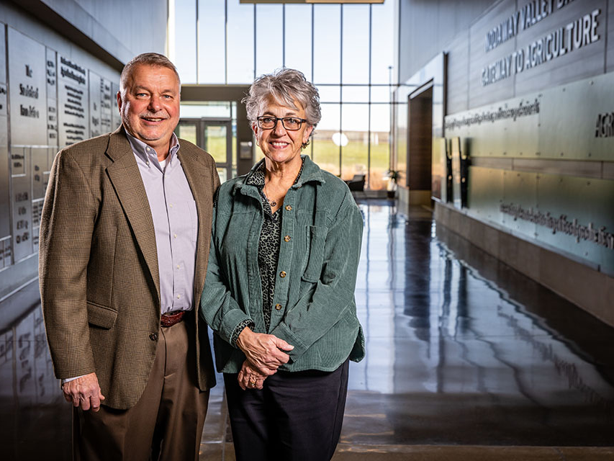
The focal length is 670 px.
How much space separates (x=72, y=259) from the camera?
6.60 ft

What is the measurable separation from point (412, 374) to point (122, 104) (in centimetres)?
299

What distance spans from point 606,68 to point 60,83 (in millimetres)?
7022

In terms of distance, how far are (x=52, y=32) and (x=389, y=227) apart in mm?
7601

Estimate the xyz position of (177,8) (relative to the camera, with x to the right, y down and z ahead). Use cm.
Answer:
(-524, -899, 2722)

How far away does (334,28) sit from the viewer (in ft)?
89.0

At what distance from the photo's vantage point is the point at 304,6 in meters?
27.0

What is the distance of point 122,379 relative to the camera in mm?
2096

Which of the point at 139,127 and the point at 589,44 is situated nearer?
the point at 139,127

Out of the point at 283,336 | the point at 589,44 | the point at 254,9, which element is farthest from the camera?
the point at 254,9

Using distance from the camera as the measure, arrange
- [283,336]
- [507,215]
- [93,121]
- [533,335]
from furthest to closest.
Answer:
[93,121] → [507,215] → [533,335] → [283,336]

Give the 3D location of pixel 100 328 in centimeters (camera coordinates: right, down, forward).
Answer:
(-65, 31, 210)

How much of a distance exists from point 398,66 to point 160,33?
9996mm

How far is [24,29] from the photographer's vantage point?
7.94m

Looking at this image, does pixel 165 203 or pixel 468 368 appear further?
pixel 468 368

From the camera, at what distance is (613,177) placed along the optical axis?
6060mm

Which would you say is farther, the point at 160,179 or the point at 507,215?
the point at 507,215

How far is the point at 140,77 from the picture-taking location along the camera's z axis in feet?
6.84

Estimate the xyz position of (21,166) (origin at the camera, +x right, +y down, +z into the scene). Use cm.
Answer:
(-338, -76, 797)

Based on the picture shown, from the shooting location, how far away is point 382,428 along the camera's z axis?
351cm

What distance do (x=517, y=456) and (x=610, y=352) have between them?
89.3 inches

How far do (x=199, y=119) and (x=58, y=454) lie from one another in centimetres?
1801

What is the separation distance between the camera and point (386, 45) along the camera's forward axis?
2677 centimetres
